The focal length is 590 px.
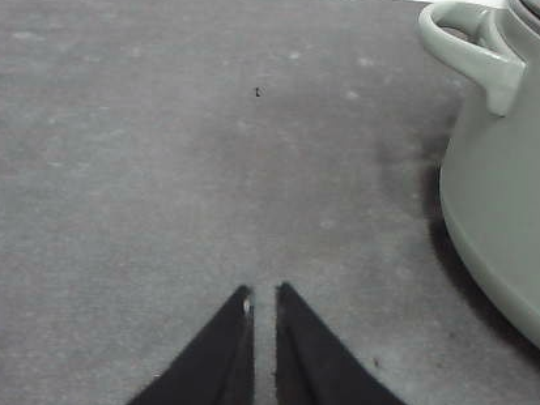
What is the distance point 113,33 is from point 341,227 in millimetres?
324

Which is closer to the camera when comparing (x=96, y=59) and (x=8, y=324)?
(x=8, y=324)

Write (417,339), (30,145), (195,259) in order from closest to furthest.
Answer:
(417,339) < (195,259) < (30,145)

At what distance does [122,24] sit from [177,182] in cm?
27.0

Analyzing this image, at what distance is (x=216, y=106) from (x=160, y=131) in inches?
2.21

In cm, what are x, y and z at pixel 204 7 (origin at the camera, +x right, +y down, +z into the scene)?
(-7.0, -21.0, 62.5)

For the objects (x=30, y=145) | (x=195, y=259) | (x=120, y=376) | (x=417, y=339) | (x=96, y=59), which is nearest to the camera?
(x=120, y=376)

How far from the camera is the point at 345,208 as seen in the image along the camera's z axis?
0.35m

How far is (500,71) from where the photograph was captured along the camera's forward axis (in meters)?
0.24

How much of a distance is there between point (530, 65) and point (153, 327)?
7.59 inches

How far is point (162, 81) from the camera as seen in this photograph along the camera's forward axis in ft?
1.54

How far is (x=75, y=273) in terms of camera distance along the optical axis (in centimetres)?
29.3

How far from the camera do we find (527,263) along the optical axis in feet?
0.80

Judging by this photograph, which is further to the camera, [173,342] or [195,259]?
[195,259]

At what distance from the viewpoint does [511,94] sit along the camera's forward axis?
0.24 meters

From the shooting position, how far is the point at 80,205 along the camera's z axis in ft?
1.10

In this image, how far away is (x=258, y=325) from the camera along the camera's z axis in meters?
0.28

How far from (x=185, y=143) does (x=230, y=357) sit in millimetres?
311

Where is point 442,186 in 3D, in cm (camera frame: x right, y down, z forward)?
(9.2, -0.9, 31.5)

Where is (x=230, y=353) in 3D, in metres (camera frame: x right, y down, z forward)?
(-0.006, 0.025, 0.099)

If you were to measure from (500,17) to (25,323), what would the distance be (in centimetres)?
25.1

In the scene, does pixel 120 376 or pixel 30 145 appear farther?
pixel 30 145

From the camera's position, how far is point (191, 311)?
0.28 metres
